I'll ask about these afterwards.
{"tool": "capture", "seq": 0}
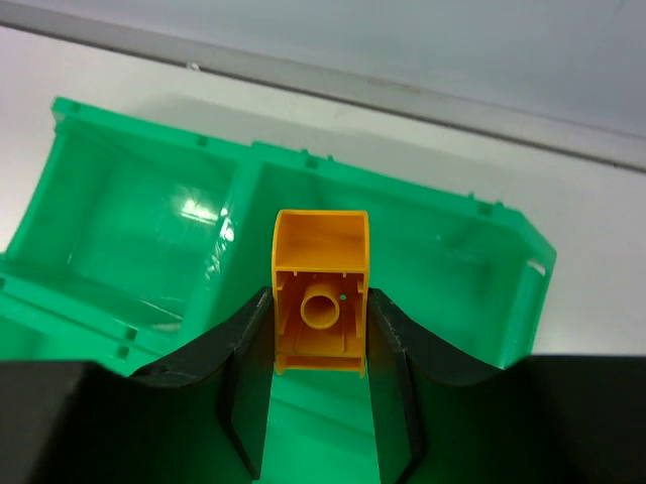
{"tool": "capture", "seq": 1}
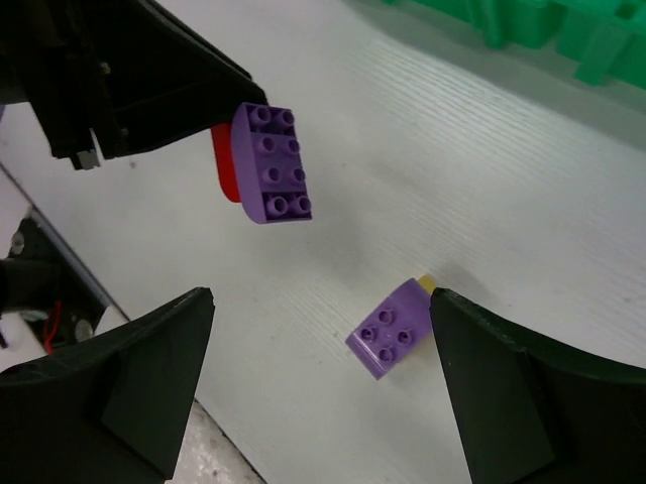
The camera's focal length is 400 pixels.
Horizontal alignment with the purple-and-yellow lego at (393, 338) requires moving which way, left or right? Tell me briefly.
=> Going by the photo, right.
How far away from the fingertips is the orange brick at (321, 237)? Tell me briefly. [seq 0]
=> About 2.2cm straight-line.
